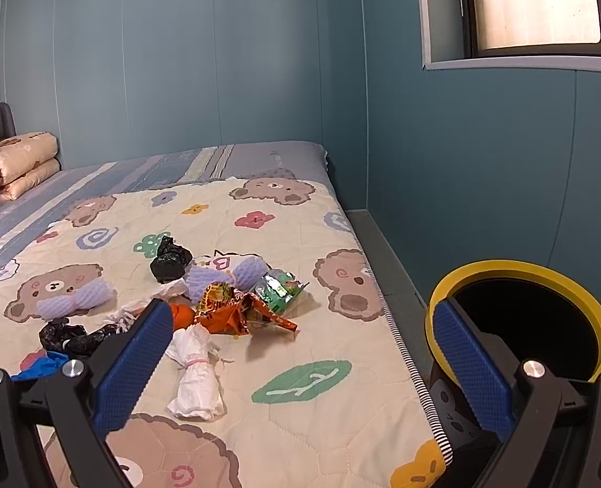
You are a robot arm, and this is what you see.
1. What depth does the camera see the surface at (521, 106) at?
511 mm.
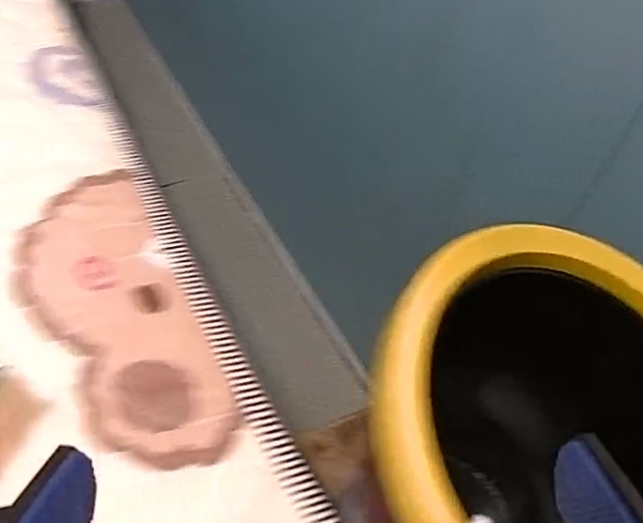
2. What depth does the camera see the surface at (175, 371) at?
264 mm.
